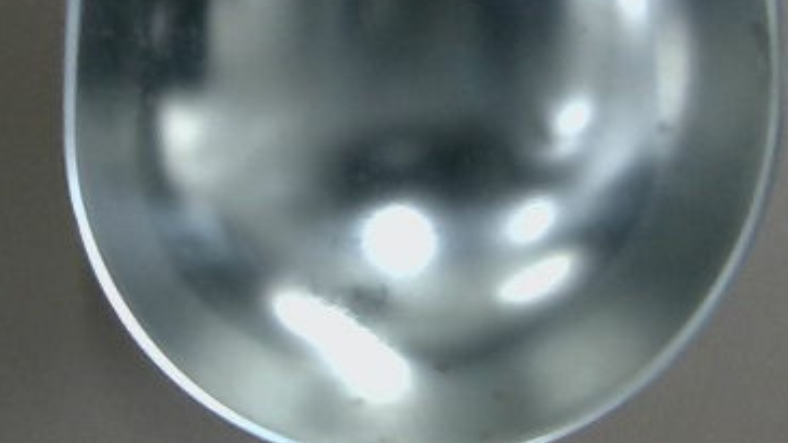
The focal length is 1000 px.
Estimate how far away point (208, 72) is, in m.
0.165
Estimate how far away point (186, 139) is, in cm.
16.4
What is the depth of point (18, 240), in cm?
18.5
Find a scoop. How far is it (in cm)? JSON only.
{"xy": [424, 72], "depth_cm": 16.6}
